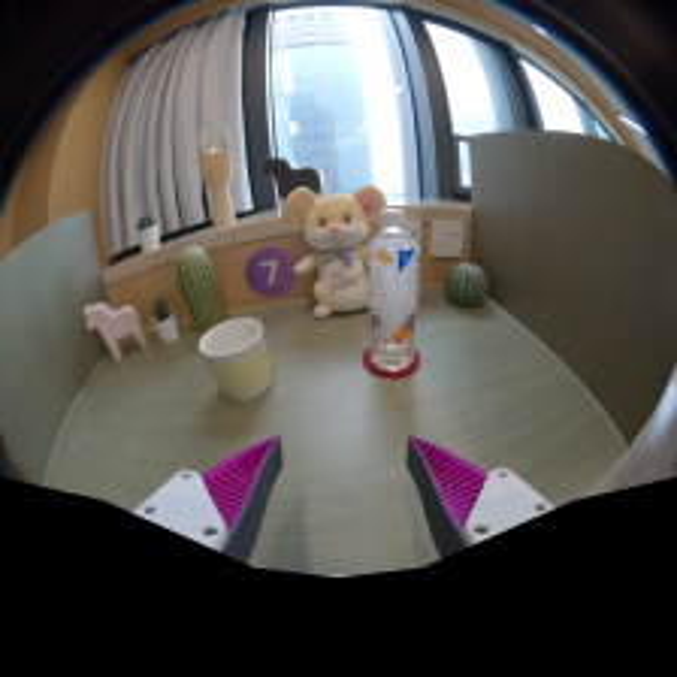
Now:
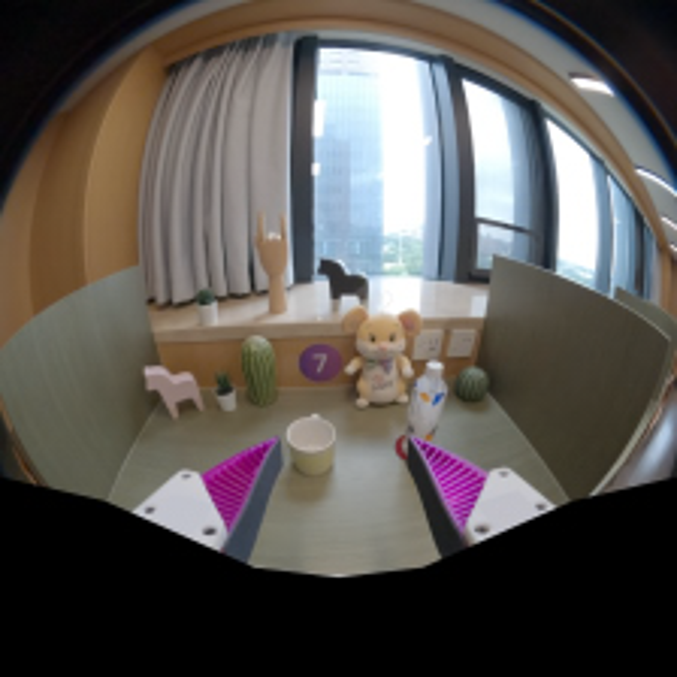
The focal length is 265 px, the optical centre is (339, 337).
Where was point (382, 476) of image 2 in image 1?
[341, 397]
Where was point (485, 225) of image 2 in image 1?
[464, 142]
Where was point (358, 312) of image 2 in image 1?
[303, 196]
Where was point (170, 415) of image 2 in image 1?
[112, 356]
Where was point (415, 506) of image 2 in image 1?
[392, 442]
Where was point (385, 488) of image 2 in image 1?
[344, 414]
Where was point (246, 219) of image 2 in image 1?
[196, 151]
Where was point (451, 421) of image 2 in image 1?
[443, 327]
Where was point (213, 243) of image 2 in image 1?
[164, 180]
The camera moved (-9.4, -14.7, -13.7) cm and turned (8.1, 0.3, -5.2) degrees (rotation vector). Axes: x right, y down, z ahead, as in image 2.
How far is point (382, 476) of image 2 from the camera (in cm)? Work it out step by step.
Same point in image 1: (341, 397)
Lens distortion: too large to triangulate
Depth by eye ≈ 46.8 cm
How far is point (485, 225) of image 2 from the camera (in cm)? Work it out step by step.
Same point in image 1: (464, 142)
Lens distortion: too large to triangulate
Depth by eye ≈ 113.8 cm
